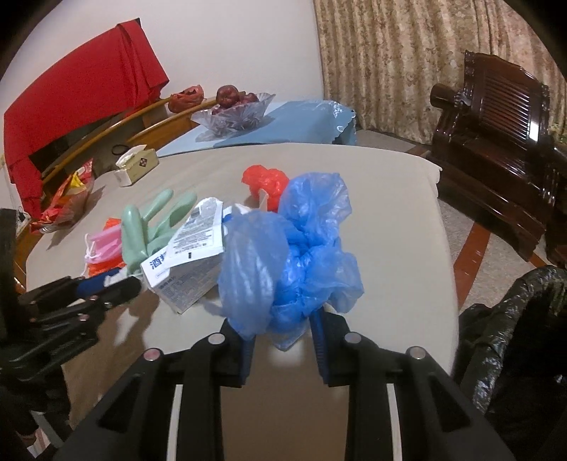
What distance is the beige table at (389, 220) from the camera at, in millimeters? Answer in a sentence. -> I'd say 223 mm.
distance from camera to the spot at pixel (413, 275), in millimeters? Answer in a sentence. -> It's about 170 mm away.
Looking at this photo, what's the depth of the spot at pixel (323, 93), in millimeters? Tell me briefly. -> 2056 mm from the camera.
Next, the distance between the beige table at (389, 220) and the spot at pixel (245, 130). (in millimeters) Tell me briefly. -> Roughly 508 mm in a straight line.
Need to know how much deeper the spot at pixel (285, 88) is than the spot at pixel (245, 130). (in millimeters) Tell me briefly. -> Close to 1200 mm.
